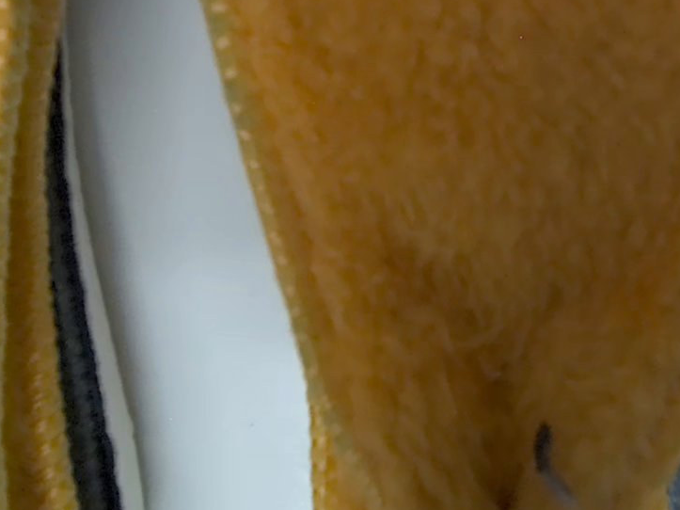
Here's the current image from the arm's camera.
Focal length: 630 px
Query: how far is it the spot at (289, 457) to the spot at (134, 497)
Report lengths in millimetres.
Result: approximately 33mm
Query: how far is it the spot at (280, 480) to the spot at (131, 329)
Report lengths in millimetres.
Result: approximately 42mm
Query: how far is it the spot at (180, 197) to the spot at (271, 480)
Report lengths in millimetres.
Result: approximately 58mm
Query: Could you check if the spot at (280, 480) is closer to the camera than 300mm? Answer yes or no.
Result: yes
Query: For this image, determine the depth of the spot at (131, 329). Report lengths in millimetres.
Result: approximately 142mm
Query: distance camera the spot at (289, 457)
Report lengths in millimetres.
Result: approximately 140mm
